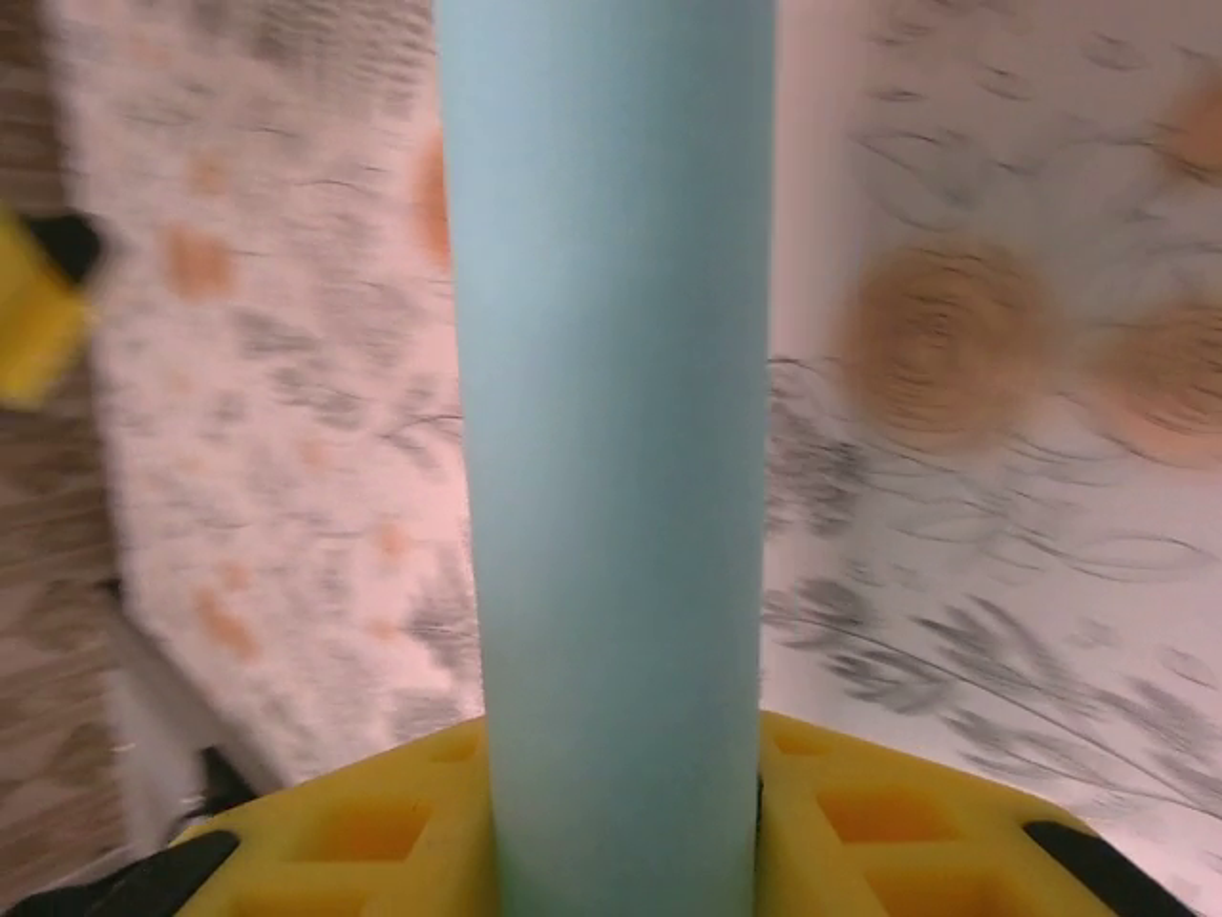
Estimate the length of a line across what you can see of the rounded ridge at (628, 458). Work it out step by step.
Actual size ≈ 2.4 cm
Endpoints: (466, 458), (764, 458)
Size in the image = 764 − 466 = 298 px
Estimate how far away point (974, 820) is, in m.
0.06
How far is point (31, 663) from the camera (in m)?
0.59
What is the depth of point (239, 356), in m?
0.34
